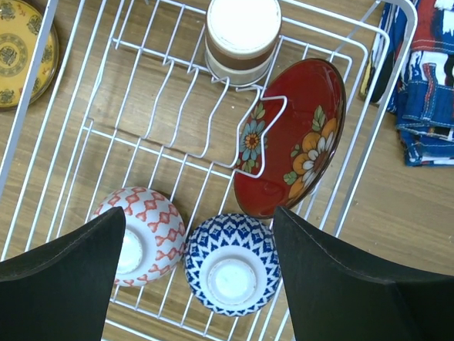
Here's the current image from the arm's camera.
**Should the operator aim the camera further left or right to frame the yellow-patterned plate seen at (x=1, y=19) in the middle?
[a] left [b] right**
a

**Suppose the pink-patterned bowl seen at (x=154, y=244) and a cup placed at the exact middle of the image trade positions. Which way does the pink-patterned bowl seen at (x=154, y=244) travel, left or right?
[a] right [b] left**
a

